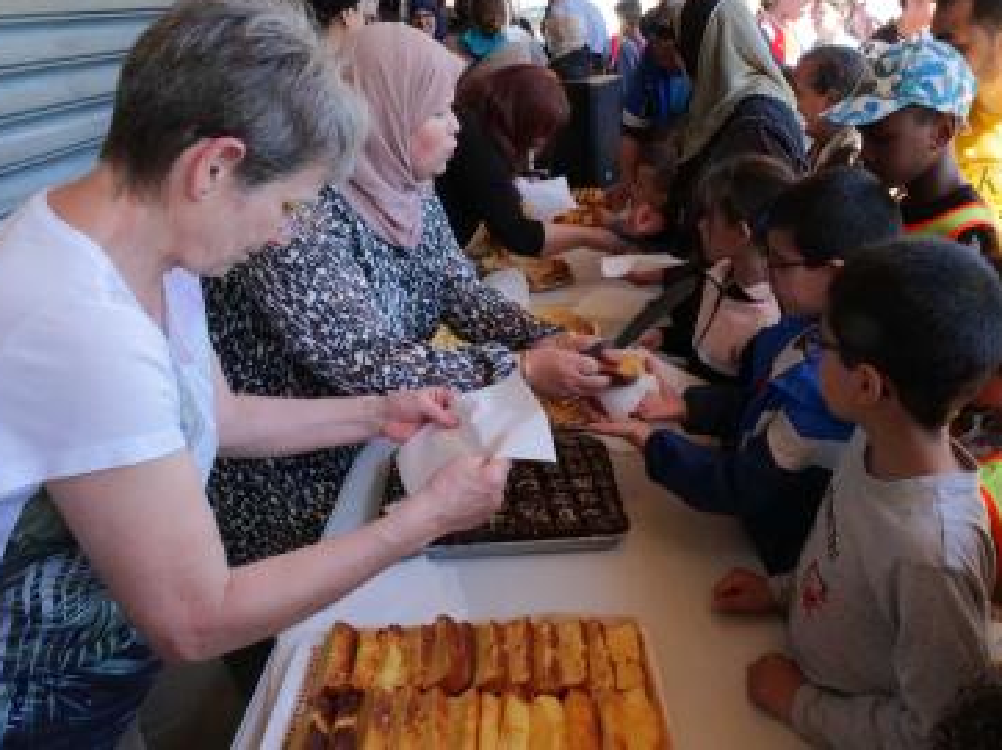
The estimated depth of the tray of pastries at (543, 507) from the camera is one hundred forty-one centimetres.
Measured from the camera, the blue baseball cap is one hundred seventy-one centimetres away.
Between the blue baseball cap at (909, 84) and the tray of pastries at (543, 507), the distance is ninety-six centimetres.
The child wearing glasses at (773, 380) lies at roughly one hundred thirty-nine centimetres from the camera.
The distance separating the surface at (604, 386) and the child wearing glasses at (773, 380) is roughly thirty-three centimetres.
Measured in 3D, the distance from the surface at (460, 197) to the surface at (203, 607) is one hundred fifty-one centimetres.
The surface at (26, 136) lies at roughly one hundred ninety-eight centimetres from the camera.
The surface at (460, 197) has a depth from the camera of two hundred thirty-nine centimetres.
